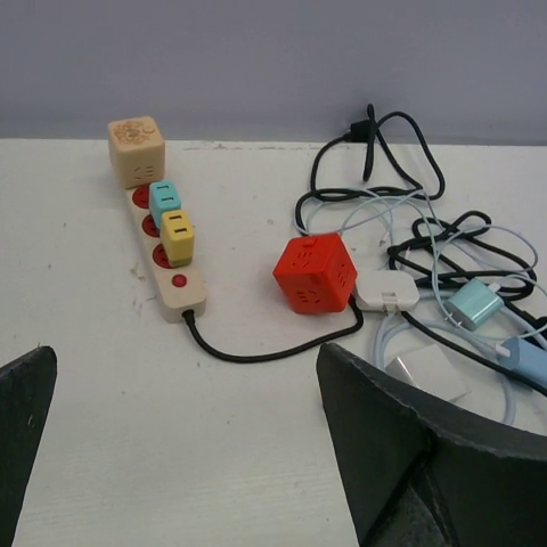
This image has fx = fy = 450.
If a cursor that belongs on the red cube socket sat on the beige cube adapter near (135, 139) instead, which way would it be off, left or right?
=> left
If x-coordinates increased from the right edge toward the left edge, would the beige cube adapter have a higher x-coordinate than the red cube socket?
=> yes
